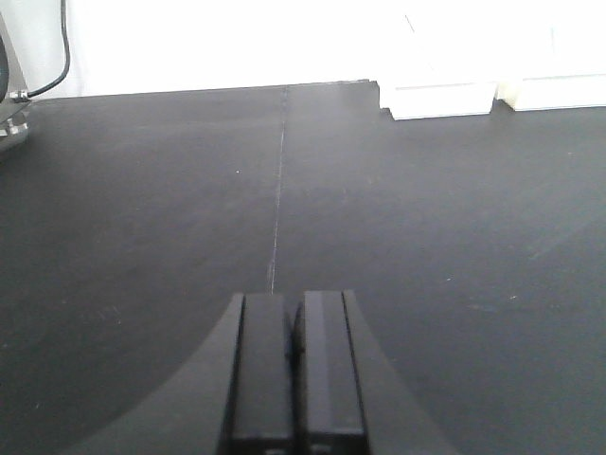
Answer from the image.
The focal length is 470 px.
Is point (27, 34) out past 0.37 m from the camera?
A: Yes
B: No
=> A
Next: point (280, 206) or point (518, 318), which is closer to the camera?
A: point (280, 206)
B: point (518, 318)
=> B
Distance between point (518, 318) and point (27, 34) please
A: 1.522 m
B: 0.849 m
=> B
